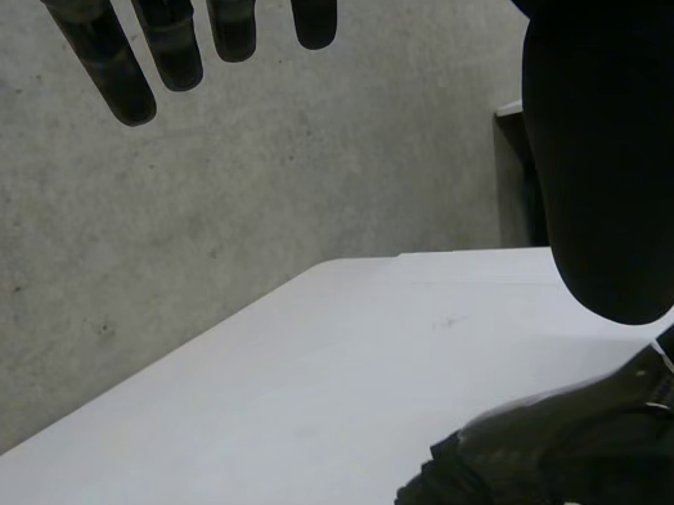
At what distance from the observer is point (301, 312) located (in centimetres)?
74.3

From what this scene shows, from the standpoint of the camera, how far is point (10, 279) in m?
0.582

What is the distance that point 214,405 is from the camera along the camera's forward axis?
54.1cm

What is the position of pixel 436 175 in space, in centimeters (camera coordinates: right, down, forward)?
(26.8, -20.9, 135.9)

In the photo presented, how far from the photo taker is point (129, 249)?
2.276 ft

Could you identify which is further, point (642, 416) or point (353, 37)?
point (353, 37)

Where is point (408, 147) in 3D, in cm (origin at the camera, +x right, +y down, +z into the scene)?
(17.8, -26.4, 125.6)

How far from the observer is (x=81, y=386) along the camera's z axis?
64.0cm

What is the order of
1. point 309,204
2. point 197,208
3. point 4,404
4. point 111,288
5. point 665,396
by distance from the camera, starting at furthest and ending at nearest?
point 309,204, point 197,208, point 111,288, point 4,404, point 665,396

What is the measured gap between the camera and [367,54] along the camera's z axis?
1.139m

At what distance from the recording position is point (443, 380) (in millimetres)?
466

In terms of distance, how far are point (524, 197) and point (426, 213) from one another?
2.348ft

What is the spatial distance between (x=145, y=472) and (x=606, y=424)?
396mm

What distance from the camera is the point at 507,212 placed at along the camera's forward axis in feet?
5.673

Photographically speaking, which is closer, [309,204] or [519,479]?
[519,479]

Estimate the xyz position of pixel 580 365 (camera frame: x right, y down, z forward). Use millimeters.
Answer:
(207, 96, 433)

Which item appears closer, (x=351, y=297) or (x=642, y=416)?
(x=642, y=416)

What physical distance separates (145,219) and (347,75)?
1.901 feet

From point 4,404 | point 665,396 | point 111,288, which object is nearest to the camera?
point 665,396

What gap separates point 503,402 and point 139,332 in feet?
1.647

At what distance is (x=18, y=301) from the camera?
1.926 feet

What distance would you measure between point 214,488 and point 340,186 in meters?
0.726

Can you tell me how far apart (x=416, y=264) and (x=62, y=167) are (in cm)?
52.0
